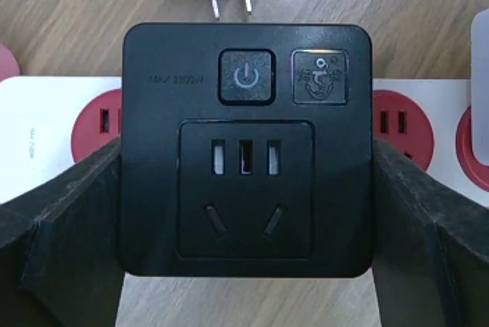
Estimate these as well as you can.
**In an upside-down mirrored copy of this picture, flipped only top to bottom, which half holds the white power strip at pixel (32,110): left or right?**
left

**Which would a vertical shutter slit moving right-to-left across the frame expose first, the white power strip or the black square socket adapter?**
the black square socket adapter

